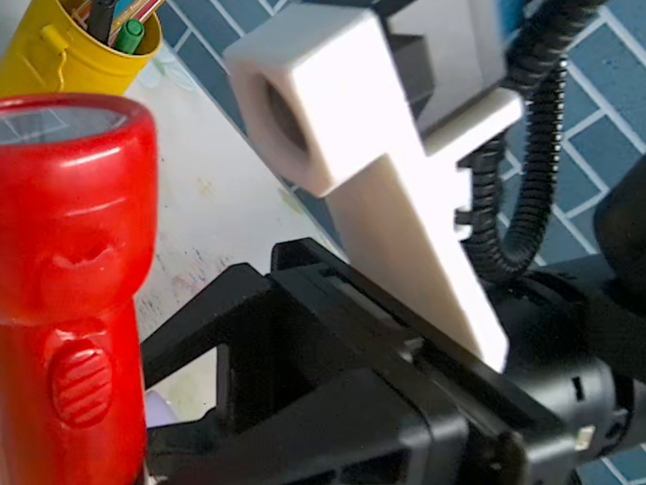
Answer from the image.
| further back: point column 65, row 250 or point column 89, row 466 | point column 89, row 466 |
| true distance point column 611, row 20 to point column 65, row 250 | 600 millimeters |
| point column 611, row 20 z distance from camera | 600 millimeters |
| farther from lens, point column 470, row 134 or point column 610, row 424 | point column 610, row 424 |
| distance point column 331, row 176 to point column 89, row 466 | 76 millimeters |
